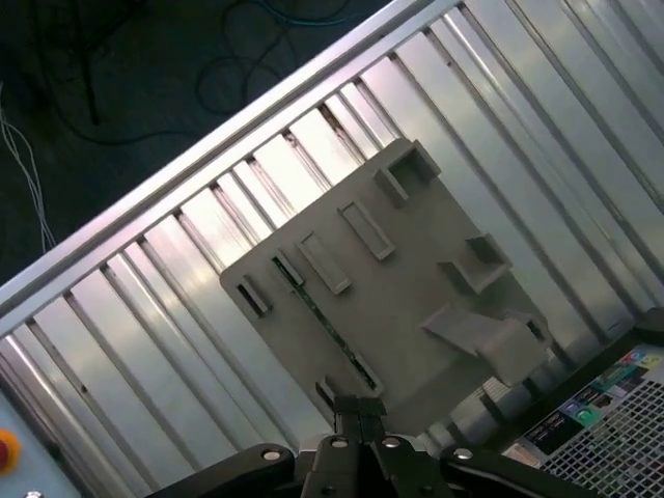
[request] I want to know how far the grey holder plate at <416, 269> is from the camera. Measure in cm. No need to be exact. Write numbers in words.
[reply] Thirty-six centimetres.
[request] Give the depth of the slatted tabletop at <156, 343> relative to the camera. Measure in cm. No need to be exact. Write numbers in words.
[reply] Thirty-six centimetres.
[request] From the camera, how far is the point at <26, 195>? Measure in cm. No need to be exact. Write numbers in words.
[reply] One hundred sixteen centimetres.
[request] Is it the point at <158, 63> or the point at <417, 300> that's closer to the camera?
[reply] The point at <417, 300>.
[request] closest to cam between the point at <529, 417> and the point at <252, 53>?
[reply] The point at <529, 417>.
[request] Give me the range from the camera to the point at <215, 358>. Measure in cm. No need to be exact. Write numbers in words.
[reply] Thirty-six centimetres.
